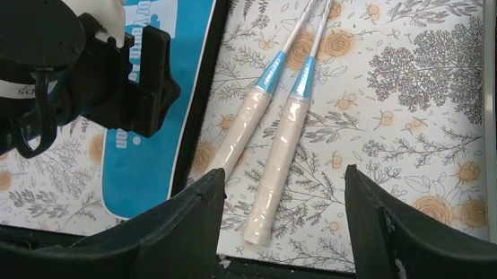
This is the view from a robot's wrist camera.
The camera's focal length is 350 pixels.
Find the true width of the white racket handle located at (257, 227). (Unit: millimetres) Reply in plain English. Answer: Something like 26 mm.
